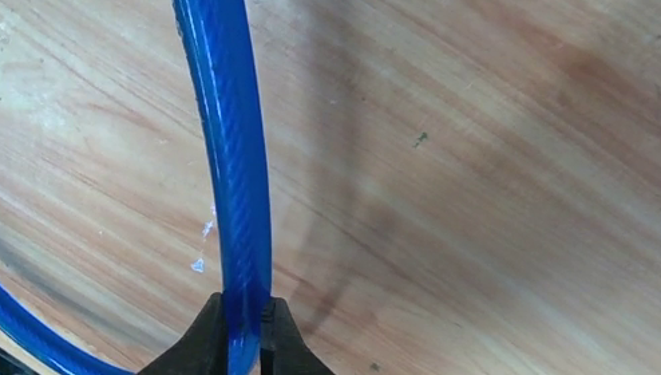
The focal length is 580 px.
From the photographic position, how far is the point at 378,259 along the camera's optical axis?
0.155 metres

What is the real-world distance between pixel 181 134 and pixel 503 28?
3.38 inches

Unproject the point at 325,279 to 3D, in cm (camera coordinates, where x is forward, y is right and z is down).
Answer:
(16.7, -0.2, 2.7)

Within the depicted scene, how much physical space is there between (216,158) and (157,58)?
44mm

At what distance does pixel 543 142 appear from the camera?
12.4 centimetres

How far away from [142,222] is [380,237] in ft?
0.263

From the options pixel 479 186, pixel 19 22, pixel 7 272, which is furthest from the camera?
pixel 7 272

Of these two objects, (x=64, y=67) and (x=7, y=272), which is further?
(x=7, y=272)

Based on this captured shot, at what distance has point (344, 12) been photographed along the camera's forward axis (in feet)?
0.405

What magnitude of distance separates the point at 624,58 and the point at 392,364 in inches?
4.19

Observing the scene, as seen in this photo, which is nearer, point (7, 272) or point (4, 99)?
point (4, 99)

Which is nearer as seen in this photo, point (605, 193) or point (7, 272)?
point (605, 193)

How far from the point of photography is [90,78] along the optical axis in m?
0.157

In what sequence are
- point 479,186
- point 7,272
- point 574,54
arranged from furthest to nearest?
point 7,272 → point 479,186 → point 574,54

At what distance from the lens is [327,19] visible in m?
0.126

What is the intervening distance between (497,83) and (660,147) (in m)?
0.033

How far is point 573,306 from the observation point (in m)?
0.142

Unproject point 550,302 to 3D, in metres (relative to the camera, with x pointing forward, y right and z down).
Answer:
(0.144, 0.053, 0.028)

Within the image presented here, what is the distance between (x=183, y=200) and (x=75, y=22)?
0.057 meters

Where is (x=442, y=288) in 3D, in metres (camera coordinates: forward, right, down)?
(0.153, 0.029, 0.027)

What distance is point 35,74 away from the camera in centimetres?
16.4

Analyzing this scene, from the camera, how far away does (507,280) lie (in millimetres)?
145

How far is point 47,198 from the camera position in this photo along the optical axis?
0.636 feet
